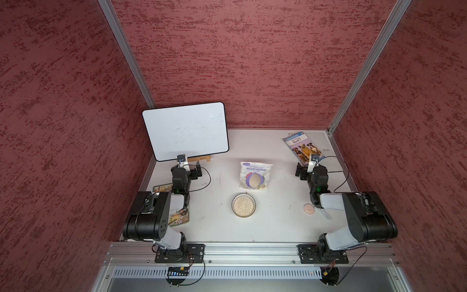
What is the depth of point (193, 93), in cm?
105.9
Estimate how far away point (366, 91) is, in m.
0.937
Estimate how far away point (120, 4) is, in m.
0.729
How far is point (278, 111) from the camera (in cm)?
115.7
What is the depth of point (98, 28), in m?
0.699
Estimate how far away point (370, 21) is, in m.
0.774
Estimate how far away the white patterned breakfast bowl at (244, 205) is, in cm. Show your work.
Endpoints: (233, 211), (254, 199)
True span ≈ 11.7 cm
Apparent span = sqrt((254 - 233)^2 + (211 - 199)^2) = 24 px
Focal length ≈ 180 px
Distance from the camera = focal length * true span / apparent span = 180 * 11.7 / 24 = 87.8 cm
